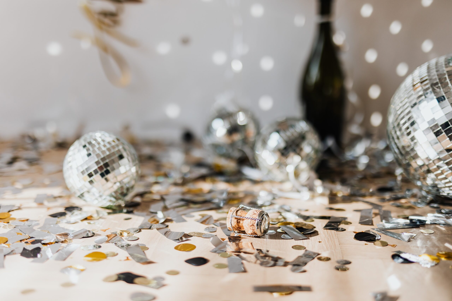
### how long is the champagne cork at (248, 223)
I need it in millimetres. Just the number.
47

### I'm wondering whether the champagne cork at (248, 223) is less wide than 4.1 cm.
yes

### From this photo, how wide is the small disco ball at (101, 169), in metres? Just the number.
0.087

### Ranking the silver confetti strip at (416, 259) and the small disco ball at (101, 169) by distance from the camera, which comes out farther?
small disco ball

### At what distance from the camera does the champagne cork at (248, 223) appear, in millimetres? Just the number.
498

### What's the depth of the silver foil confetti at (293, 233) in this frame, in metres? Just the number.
0.508

